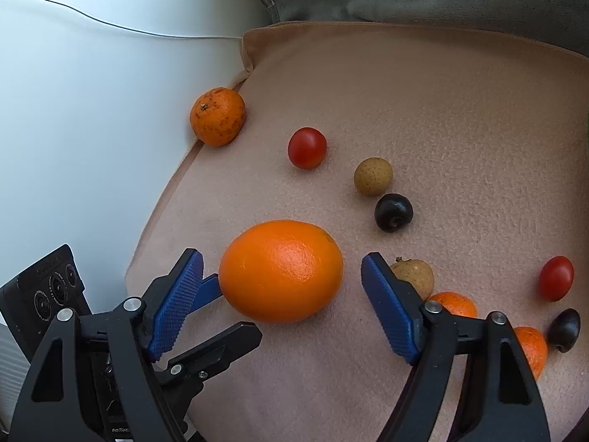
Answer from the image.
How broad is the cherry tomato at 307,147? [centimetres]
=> It's about 3.1 cm across.
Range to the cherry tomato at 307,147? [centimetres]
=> The camera is 19.4 cm from the cherry tomato at 307,147.
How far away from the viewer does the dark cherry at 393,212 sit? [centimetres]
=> Its depth is about 14.1 cm.
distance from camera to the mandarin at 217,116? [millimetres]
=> I'd estimate 269 mm.
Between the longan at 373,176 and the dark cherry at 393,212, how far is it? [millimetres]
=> It comes to 28 mm.
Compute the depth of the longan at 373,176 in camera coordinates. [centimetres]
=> That's 15.7 cm.
